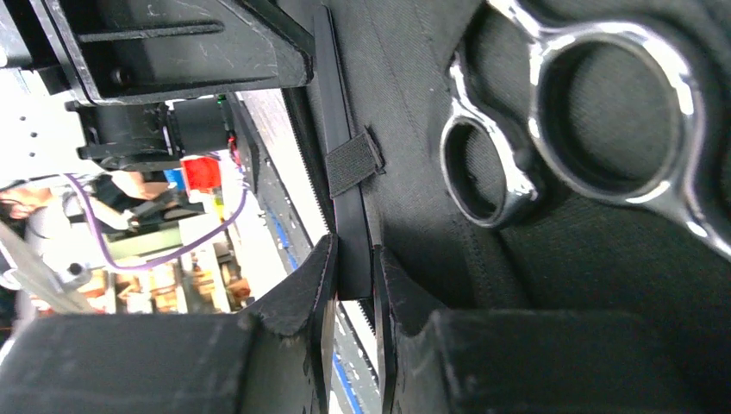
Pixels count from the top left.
closest between the point at column 396, row 176 and the point at column 492, row 41: point at column 492, row 41
farther from viewpoint the point at column 398, row 97 vs the point at column 535, row 266: point at column 398, row 97
distance from the point at column 492, row 41 to the point at column 398, row 97 (mm): 43
the point at column 435, row 235 vs the point at column 65, row 57 closest: point at column 435, row 235
